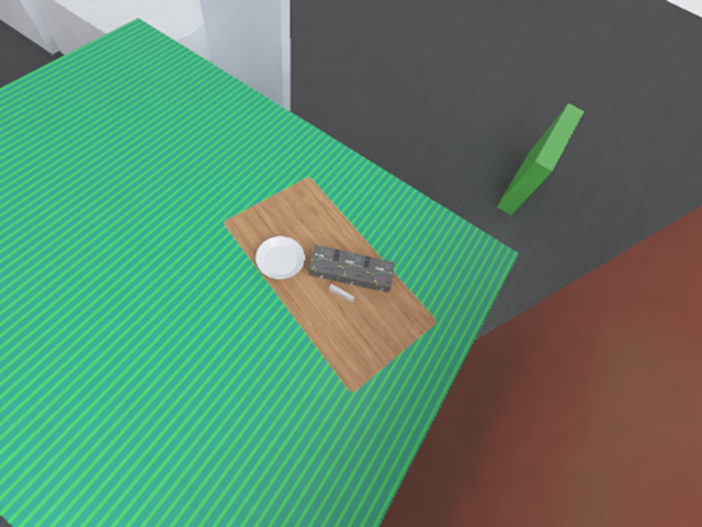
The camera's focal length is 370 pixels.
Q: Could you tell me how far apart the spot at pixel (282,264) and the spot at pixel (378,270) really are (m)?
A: 0.242 metres.
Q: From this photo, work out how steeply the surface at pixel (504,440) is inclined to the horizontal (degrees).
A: 90 deg.
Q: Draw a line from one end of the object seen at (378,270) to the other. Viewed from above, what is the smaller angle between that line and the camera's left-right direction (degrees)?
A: 10 deg.
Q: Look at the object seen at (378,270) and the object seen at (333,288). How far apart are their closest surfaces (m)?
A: 0.017 metres.
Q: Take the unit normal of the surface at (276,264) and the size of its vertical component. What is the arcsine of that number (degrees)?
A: 90 deg.
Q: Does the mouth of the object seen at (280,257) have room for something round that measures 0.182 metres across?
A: No.
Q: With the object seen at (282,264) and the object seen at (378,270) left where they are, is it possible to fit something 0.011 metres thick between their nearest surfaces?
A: Yes.
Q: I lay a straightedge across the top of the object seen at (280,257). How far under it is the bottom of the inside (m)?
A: 0.015 metres.
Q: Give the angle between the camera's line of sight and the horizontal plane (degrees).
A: 62 deg.
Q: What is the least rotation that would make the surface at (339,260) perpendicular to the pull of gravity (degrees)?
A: 0 deg.
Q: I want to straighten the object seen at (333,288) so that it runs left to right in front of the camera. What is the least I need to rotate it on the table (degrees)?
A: 29 deg.
